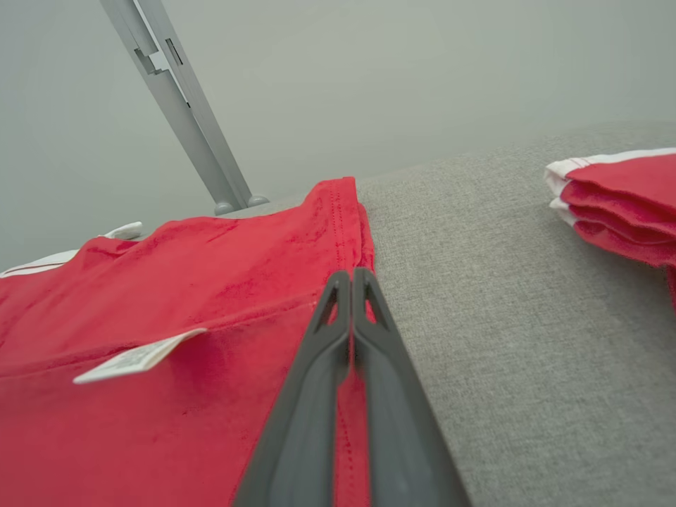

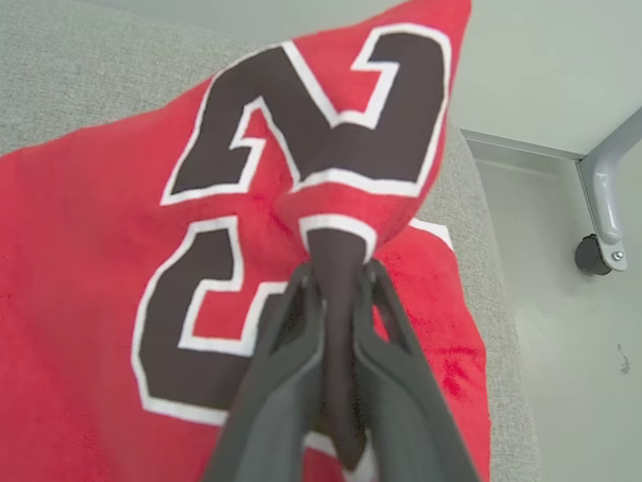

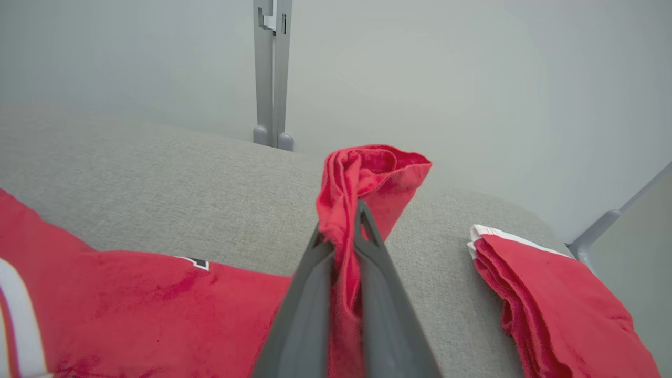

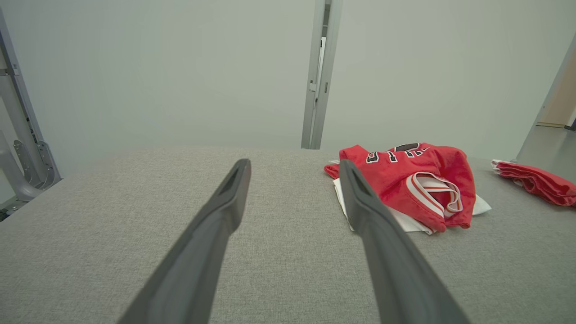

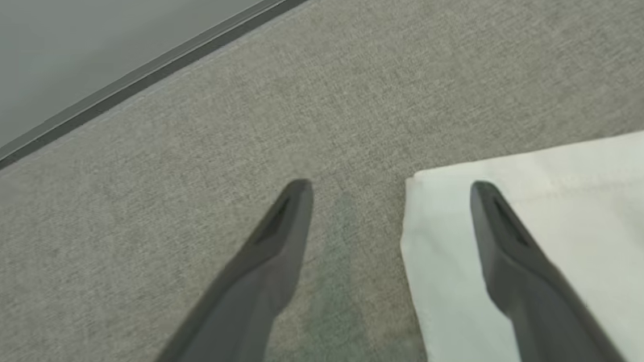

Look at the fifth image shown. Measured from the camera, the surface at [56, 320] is 6.3 inches away.
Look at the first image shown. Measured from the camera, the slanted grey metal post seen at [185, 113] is 21.9 inches away.
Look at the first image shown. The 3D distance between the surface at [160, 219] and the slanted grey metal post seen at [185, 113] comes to 9.0 inches.
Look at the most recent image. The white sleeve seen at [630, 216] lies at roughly 4.8 inches from the camera.
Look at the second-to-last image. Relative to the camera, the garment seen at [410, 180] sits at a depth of 12.2 inches.
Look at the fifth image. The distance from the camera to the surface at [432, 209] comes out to 5.4 inches.
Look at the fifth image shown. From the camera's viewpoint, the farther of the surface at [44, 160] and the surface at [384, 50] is the surface at [44, 160].
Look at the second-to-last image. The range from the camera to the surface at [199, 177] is 15.5 inches.
